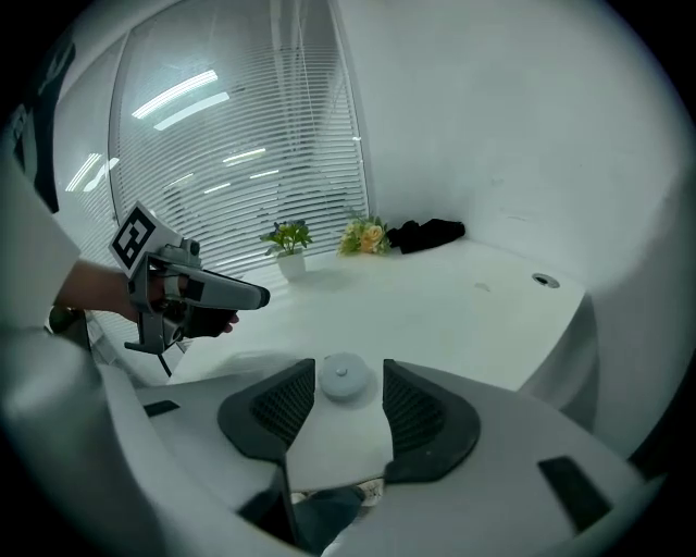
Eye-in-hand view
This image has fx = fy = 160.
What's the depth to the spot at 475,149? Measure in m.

0.362 metres.

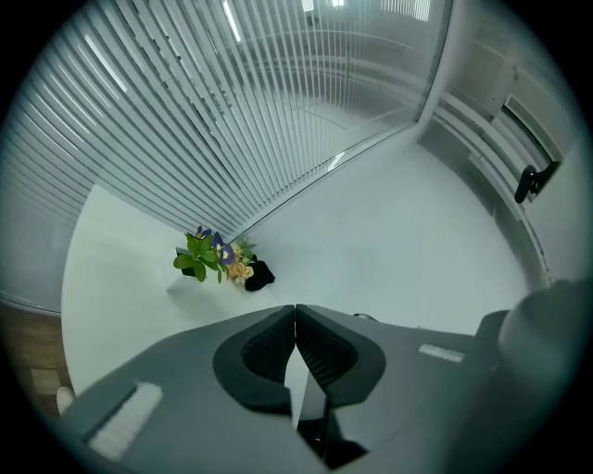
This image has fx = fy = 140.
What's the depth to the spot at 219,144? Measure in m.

0.290 metres.

